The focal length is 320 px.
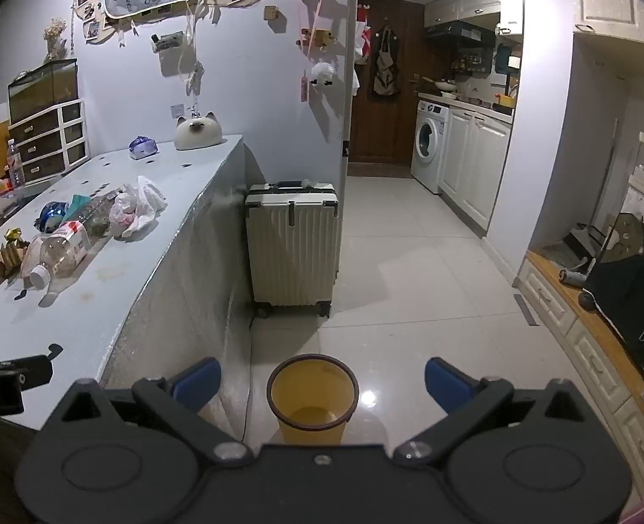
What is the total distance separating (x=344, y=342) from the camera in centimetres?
128.4

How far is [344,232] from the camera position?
2.096 m

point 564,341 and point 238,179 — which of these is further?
point 564,341

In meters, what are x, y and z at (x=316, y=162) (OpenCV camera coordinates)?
(-0.024, -0.411, 1.268)

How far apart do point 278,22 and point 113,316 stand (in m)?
1.157

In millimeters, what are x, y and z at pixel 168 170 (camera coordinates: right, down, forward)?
(-431, -263, 793)

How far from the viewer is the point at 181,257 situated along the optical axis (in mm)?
495

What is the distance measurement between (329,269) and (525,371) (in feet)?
3.236

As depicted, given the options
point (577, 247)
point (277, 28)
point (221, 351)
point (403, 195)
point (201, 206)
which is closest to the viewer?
point (201, 206)

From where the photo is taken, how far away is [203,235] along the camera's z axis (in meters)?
0.631

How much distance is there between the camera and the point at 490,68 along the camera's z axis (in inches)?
87.34

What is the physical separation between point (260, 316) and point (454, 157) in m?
2.000

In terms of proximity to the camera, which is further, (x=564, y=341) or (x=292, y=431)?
(x=564, y=341)

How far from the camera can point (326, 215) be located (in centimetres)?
115.3

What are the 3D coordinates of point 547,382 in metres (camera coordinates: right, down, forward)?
(0.990, 0.510, 1.051)

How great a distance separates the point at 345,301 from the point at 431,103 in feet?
7.159

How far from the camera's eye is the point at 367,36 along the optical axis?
2.533 metres

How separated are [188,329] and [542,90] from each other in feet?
6.165

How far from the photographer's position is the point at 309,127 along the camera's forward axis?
46.61 inches

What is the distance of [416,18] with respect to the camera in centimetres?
250.9

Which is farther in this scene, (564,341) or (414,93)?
(414,93)

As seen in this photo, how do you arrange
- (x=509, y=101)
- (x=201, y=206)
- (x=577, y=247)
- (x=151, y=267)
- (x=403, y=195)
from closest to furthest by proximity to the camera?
(x=151, y=267) → (x=201, y=206) → (x=577, y=247) → (x=509, y=101) → (x=403, y=195)

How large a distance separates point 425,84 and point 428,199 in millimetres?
1360
